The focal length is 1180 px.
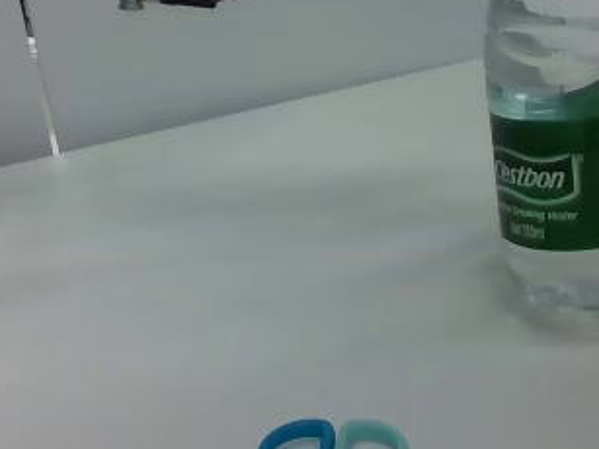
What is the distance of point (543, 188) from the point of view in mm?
451

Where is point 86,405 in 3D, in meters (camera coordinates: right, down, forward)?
(-0.086, 0.073, 0.489)

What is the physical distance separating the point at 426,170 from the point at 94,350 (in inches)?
9.64

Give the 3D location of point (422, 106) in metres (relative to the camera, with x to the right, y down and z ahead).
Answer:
(0.086, -0.083, 0.820)

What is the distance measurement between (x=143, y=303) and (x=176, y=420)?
117mm

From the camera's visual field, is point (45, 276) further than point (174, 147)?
No

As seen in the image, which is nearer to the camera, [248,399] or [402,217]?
[248,399]

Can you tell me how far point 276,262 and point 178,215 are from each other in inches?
4.10

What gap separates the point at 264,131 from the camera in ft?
2.676

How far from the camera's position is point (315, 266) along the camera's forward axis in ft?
1.920

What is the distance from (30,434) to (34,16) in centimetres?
41.1

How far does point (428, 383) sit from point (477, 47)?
0.503 m

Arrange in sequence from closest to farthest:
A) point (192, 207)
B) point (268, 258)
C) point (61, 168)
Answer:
point (268, 258) → point (192, 207) → point (61, 168)

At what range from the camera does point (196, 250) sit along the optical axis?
2.055 feet

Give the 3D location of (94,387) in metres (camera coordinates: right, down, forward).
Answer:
(-0.085, 0.067, 0.503)

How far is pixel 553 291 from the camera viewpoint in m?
0.467

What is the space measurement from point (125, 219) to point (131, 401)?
0.214m

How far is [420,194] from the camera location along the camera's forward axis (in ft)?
2.168

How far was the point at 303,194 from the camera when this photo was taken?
68.7 centimetres

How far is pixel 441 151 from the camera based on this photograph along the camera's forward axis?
72.4 cm

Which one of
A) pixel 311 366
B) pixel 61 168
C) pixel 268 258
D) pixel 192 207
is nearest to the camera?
pixel 311 366

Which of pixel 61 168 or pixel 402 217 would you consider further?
pixel 61 168

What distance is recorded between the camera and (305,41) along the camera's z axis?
87.6 centimetres
